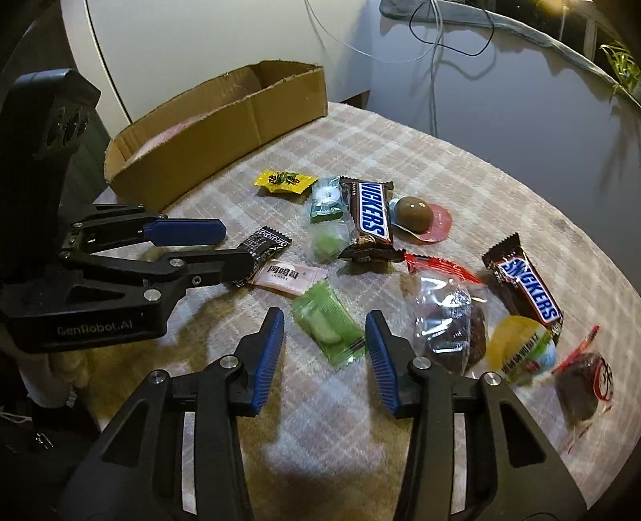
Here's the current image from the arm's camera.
[request] Which direction, right or left as seen in the image, should the green sachet at (329,326) be nudged to get it farther from the yellow-capped jelly cup?
a: left b: right
[reply] a
[request] To widen the gap between the yellow-capped jelly cup and the green sachet at (329,326), which way in the picture should the yellow-capped jelly cup be slid, right or left?
a: left b: right
[reply] b
